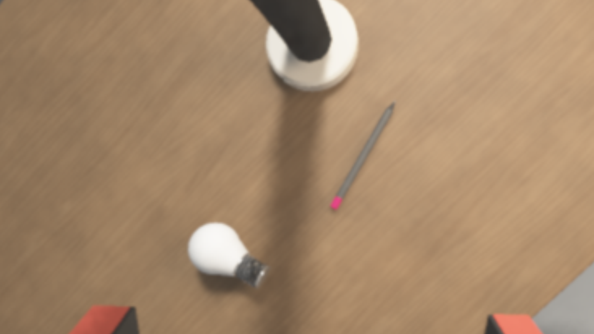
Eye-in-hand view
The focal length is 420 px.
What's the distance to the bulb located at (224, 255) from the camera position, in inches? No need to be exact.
15in

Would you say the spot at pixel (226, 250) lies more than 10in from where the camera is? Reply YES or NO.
YES

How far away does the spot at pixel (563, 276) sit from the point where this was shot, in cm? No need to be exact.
36cm

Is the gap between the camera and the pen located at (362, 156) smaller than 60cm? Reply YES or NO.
YES

